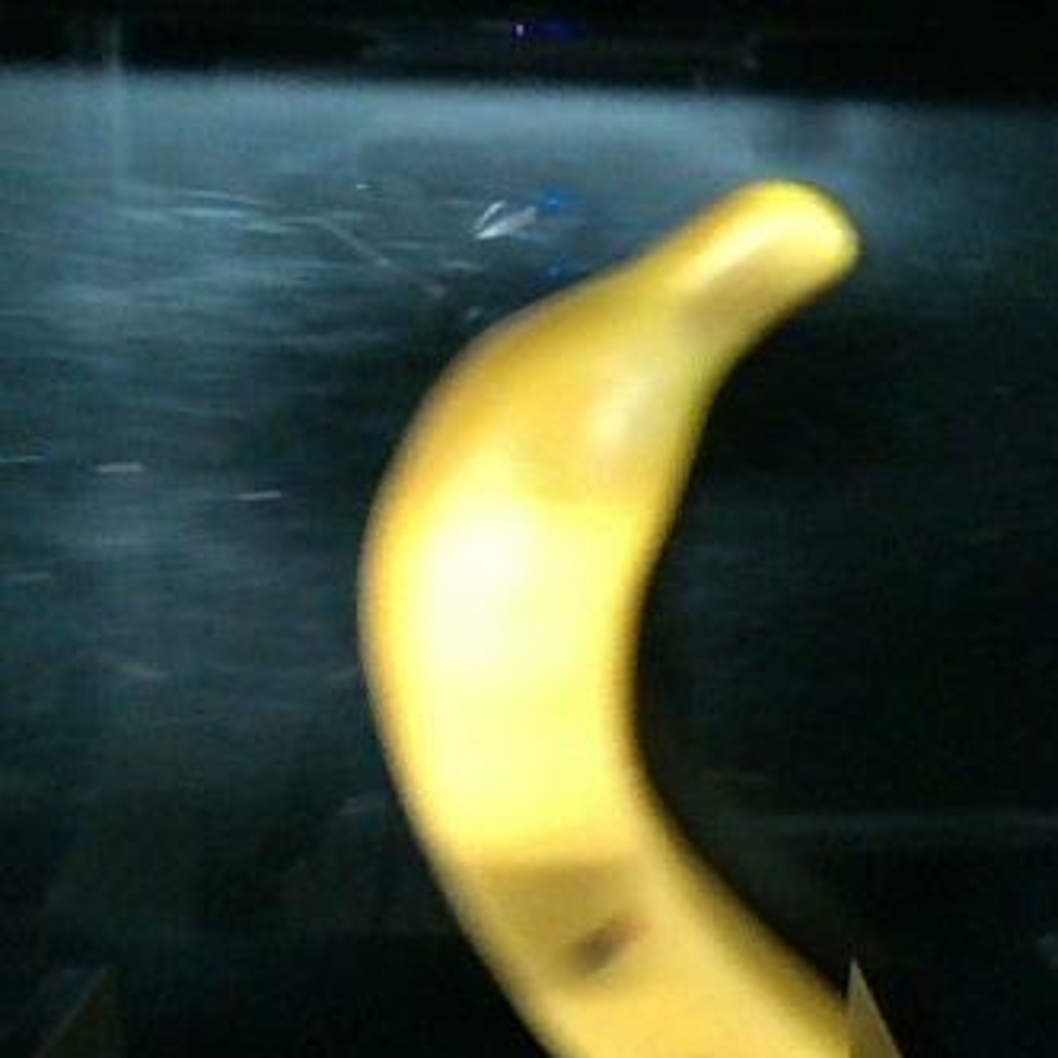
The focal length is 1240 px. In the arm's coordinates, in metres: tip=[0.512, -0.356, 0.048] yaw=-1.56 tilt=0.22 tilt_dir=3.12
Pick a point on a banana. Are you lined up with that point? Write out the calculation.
Banana: pixel (530, 495)
Where the gripper would land: (501, 902)
Offset right in the image ≈ 0.006 m
Offset up in the image ≈ 0.062 m
Image right, in the arm's axes = (cos(yaw), sin(yaw)) = (cos(-1.56), sin(-1.56)) = (0.011, -1.000)
Image up, in the arm's axes = (-sin(yaw), cos(yaw)) = (1.000, 0.011)
Move = offset right × image right + offset up × image up = 0.006 × (0.011, -1.000) + 0.062 × (1.000, 0.011) = (0.062, -0.005) m
New position = tip + move = (0.512, -0.356) + (0.062, -0.005) = (0.574, -0.361) m
Distance to move = √(0.062² + (-0.005)²) = 0.062 m
Lined up (within 0.02 m)? 0.062 ≥ 0.02, so no
